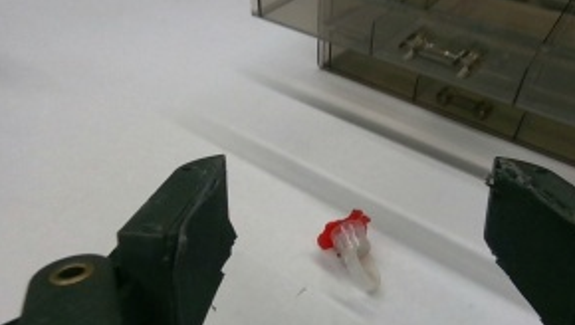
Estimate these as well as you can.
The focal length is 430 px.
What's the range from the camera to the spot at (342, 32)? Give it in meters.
Around 0.215 m
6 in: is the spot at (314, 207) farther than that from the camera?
Yes
